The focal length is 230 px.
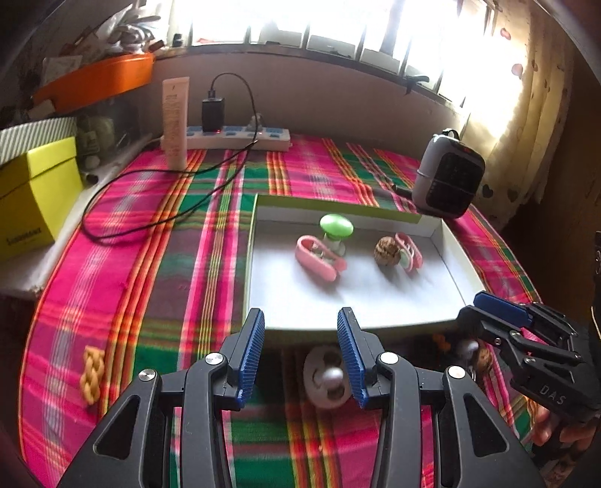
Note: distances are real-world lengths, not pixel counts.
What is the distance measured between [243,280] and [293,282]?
0.04m

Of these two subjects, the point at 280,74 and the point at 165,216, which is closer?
the point at 165,216

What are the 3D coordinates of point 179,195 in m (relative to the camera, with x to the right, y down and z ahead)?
(-0.157, -0.078, 0.264)

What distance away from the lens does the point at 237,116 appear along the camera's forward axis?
1.555 ft

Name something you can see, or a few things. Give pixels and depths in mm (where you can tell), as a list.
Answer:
- power strip (240,137): 373 mm
- white tray (447,259): 254 mm
- yellow box (34,195)
- walnut (387,252): 218 mm
- pink clip (316,259): 203 mm
- tube (175,120): 250 mm

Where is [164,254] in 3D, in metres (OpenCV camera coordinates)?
(-0.133, -0.001, 0.199)

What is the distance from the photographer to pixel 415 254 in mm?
238

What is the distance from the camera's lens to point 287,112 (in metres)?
0.49

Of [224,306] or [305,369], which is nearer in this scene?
[305,369]

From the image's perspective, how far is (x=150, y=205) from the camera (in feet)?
0.79

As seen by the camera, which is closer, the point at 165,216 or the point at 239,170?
the point at 165,216

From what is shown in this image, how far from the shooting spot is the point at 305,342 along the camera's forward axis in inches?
5.70

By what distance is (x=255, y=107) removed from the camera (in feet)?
1.54

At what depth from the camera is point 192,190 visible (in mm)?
274

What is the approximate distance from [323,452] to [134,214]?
0.997 feet

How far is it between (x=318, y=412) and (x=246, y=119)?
1.901 feet

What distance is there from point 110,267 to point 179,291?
0.09 metres

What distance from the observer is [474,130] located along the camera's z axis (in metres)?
0.51
